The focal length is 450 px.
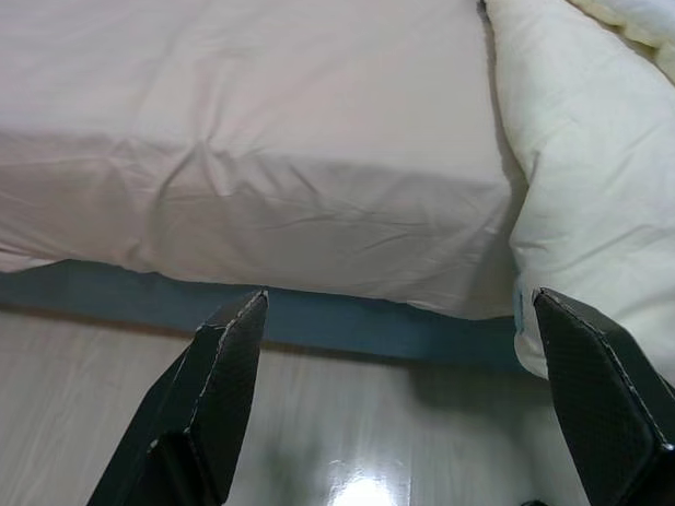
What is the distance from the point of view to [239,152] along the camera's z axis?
1.017 feet

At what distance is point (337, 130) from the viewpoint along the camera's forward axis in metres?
0.321

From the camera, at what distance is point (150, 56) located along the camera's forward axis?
35.7cm

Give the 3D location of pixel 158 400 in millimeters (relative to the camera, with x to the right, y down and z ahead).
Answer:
(-29, 24, 72)

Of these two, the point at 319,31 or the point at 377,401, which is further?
the point at 377,401

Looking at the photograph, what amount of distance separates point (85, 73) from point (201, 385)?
35.6cm

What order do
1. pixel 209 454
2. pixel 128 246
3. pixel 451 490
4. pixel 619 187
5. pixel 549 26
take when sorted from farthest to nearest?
pixel 451 490, pixel 128 246, pixel 549 26, pixel 619 187, pixel 209 454

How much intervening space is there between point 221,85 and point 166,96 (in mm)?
41

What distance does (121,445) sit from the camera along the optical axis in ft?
0.217

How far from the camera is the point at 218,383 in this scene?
80mm

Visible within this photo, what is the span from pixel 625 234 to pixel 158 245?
1.085ft

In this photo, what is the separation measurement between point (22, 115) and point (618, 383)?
1.264 feet

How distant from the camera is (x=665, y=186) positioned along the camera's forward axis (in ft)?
0.799

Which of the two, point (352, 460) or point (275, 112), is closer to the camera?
point (275, 112)

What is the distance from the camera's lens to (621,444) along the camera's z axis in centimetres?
7.2

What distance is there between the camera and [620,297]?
9.32 inches

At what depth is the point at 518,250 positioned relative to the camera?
270 mm

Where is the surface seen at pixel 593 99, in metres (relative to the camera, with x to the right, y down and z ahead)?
(0.160, -0.096, 0.275)

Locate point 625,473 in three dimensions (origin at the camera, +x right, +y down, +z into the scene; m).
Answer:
(0.046, 0.035, 0.071)

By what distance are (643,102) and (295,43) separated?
261mm

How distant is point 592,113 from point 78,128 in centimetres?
34.1

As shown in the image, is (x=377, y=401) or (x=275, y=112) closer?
(x=275, y=112)

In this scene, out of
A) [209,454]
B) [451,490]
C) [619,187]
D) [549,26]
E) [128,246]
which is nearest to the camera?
[209,454]
